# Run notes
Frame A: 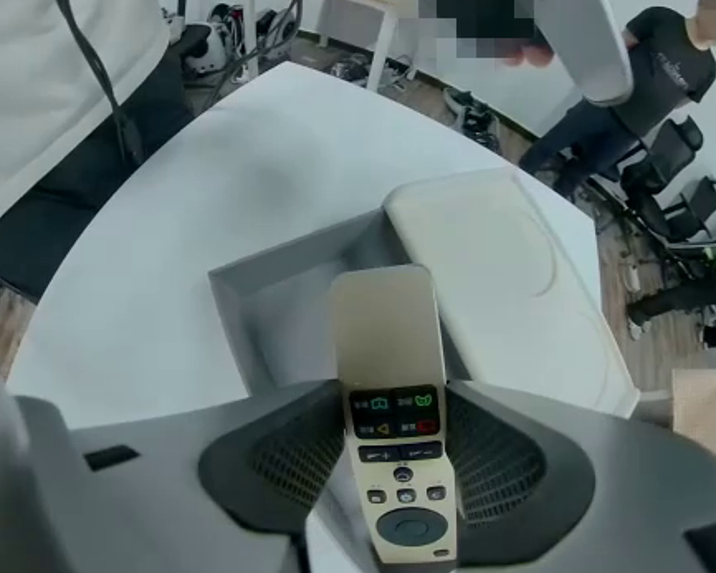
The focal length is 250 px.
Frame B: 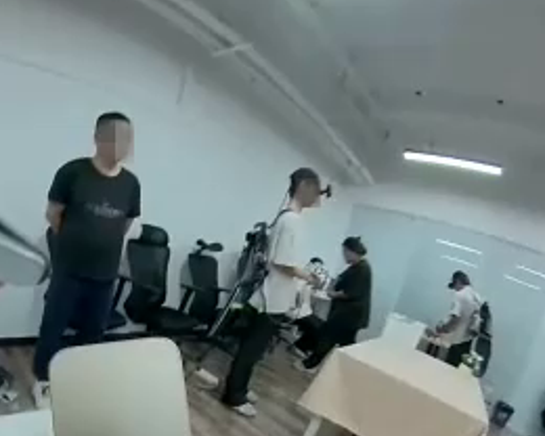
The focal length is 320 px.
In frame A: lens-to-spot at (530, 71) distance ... 1244 millimeters
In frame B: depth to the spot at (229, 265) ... 3749 millimeters
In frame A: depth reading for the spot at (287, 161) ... 254 millimeters
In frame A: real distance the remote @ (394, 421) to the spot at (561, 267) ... 188 millimeters
